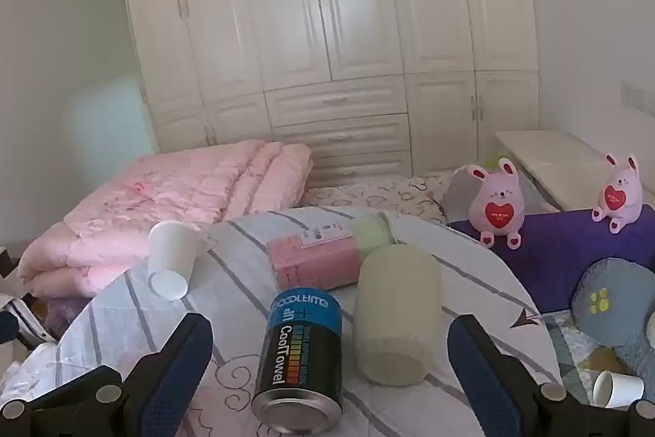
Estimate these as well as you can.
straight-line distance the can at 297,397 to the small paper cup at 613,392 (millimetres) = 559
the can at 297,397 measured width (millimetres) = 58
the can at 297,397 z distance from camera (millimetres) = 218
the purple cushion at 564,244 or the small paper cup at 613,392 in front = small paper cup
